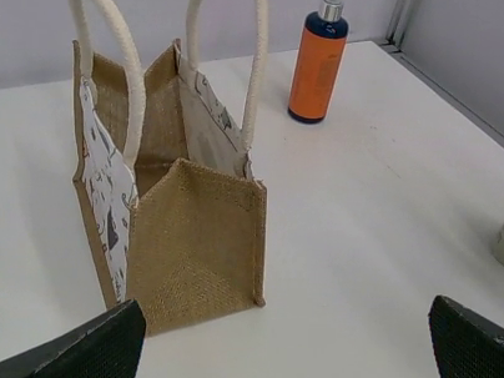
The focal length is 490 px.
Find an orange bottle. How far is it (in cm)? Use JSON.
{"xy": [324, 36], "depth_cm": 59.1}
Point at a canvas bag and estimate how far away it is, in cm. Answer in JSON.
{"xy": [171, 203], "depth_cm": 37.9}
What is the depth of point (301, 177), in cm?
60.2
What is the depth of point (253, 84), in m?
0.349
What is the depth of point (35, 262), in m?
0.452
